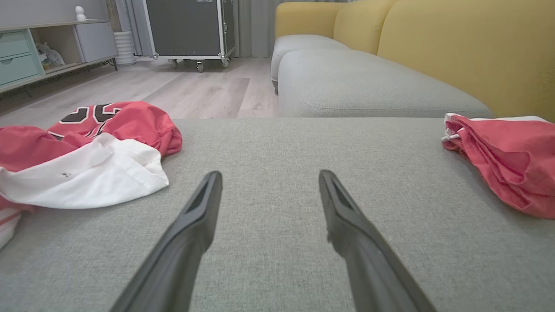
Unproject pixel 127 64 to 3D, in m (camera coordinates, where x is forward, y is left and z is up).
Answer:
(2.894, 1.804, 1.106)

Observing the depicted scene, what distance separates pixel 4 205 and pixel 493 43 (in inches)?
44.05

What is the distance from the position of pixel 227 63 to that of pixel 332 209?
2.92 metres

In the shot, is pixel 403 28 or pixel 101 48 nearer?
pixel 403 28

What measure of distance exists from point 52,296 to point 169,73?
8.825 feet

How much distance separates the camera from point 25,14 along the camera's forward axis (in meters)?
1.83

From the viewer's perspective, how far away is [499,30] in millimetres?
728

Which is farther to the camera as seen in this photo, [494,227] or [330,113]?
[330,113]

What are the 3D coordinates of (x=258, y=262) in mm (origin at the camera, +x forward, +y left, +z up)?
(191, 15, -84)

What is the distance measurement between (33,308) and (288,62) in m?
1.28

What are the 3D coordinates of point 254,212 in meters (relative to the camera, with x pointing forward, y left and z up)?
(0.235, 0.022, -0.054)

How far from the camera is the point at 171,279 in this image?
0.06 meters

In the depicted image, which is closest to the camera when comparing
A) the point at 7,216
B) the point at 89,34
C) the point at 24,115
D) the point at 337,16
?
the point at 7,216

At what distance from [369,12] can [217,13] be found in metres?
1.39

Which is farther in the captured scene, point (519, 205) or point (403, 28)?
point (403, 28)

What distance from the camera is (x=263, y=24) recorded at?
338.4 cm

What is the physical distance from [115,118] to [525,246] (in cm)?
45.0

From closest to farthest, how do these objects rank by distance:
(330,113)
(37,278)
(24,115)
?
(37,278), (330,113), (24,115)

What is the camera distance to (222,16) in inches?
93.32

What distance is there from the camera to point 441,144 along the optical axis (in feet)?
1.16

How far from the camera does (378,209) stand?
240mm

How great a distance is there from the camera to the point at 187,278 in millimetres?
67

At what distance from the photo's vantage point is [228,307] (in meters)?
0.17
